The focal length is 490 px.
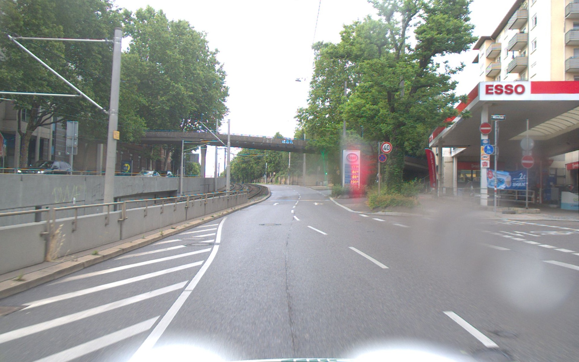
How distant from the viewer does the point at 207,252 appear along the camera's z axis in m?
10.9

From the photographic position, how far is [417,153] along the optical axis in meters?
63.6

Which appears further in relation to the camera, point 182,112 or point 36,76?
point 182,112

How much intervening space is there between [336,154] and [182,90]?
2519cm

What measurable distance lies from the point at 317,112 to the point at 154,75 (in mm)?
23275

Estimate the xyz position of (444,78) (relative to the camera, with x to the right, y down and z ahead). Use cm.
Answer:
(780, -494, 2527)

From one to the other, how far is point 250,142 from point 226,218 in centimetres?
3780

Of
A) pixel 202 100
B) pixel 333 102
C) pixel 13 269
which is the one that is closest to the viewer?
pixel 13 269

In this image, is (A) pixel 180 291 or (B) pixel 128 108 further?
(B) pixel 128 108

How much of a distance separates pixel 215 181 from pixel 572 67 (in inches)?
1802

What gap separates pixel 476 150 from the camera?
4720 centimetres

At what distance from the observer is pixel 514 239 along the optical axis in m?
12.5

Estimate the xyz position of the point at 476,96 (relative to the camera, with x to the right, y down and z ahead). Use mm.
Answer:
(9846, -4223, 26351)

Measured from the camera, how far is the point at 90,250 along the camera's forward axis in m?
10.1

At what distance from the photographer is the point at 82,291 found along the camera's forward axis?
701 centimetres

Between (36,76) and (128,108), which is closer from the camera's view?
(36,76)

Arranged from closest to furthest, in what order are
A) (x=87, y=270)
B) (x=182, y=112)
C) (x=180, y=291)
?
1. (x=180, y=291)
2. (x=87, y=270)
3. (x=182, y=112)

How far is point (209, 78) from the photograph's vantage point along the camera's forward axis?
7390 centimetres

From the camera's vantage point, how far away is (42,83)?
39.1 metres

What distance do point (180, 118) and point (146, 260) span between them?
61383mm

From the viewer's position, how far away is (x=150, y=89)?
68096 millimetres

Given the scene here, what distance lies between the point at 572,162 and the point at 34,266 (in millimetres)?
52867

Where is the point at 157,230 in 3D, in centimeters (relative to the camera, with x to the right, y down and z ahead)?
(-406, 150, 1451)
